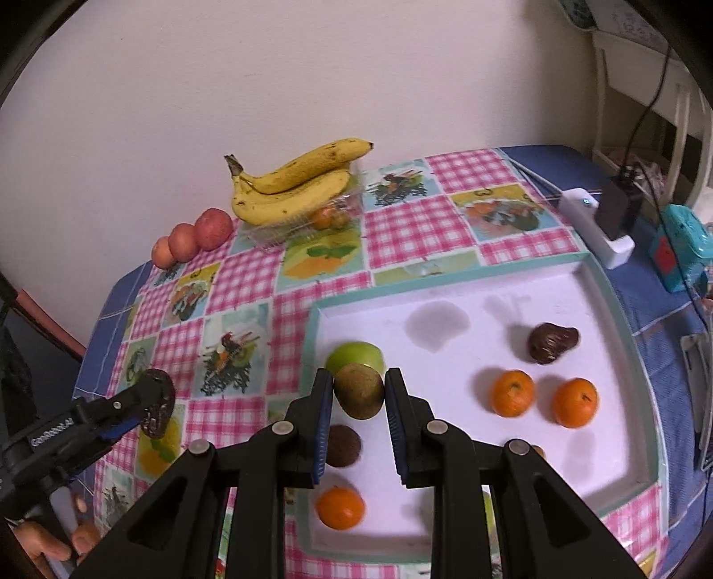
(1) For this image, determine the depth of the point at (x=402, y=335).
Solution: 0.246m
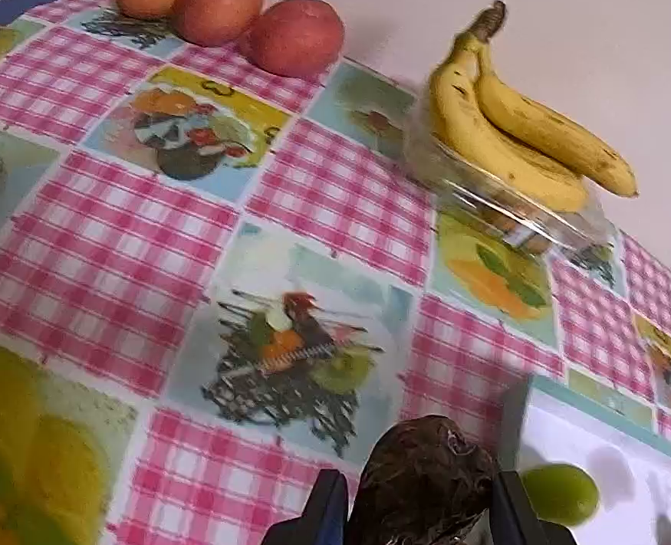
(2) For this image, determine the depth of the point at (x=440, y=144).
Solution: 0.309m
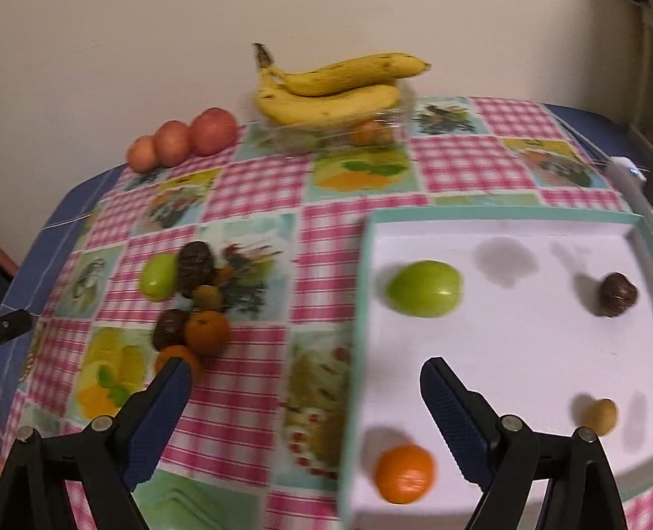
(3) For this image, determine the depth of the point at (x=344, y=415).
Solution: 0.179m
